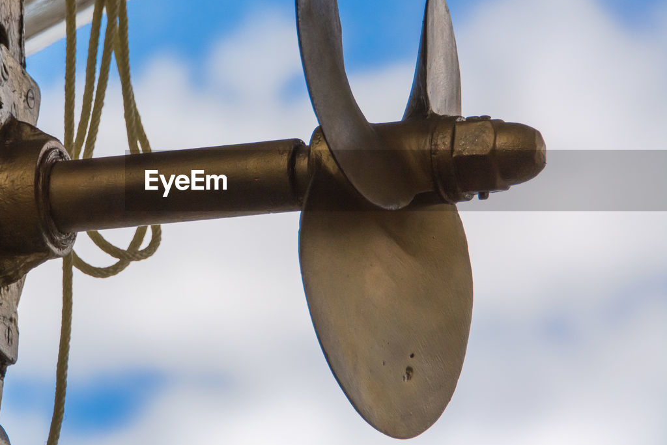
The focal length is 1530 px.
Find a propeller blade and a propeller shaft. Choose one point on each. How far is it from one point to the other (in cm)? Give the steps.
Propeller blade: pixel (336, 87), depth ≈ 119.4 cm
Propeller shaft: pixel (178, 184), depth ≈ 126.0 cm
Offset across the image ≈ 14.7 cm
Depth offset = 126.0 - 119.4 = 6.6 cm
Total distance = √(offset across the image² + depth offset²) = √(14.7² + 6.6²) = 16.1 cm
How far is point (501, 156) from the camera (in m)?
1.187
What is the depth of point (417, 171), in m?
1.229
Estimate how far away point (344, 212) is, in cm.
124.2
